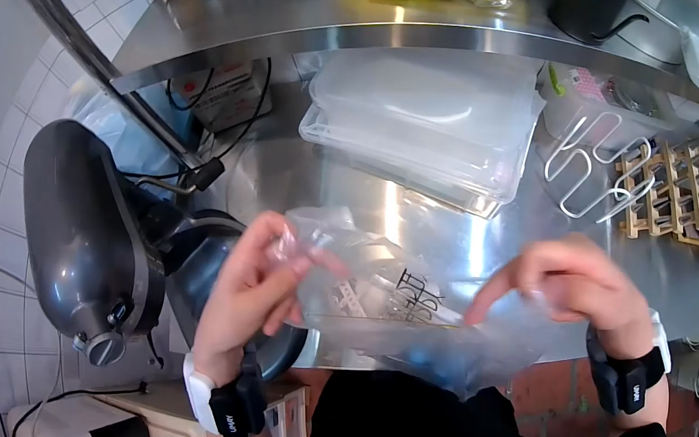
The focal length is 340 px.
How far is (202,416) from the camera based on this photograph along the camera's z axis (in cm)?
24.6

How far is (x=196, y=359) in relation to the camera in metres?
0.242

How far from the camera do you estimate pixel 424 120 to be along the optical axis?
498 mm

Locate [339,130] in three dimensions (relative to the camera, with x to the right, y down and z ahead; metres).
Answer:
(-0.019, -0.141, 0.531)

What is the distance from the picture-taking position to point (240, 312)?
8.87 inches

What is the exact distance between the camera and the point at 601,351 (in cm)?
21.5

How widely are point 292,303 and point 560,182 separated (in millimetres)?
564

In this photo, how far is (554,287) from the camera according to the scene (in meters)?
0.162

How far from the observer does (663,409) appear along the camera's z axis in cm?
18.3

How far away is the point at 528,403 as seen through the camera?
1.073m

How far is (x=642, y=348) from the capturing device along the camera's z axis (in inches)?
7.20

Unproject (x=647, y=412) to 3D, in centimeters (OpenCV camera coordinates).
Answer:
(27.3, 18.0, 18.2)

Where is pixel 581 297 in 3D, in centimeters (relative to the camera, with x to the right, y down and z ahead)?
(12.9, 4.3, 15.3)
